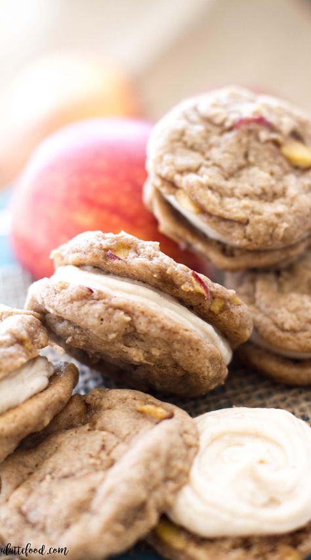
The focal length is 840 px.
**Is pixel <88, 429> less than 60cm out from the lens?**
Yes

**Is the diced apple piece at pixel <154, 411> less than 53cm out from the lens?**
Yes

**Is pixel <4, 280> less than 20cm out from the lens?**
No

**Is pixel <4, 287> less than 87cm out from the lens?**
Yes

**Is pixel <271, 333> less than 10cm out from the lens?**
No

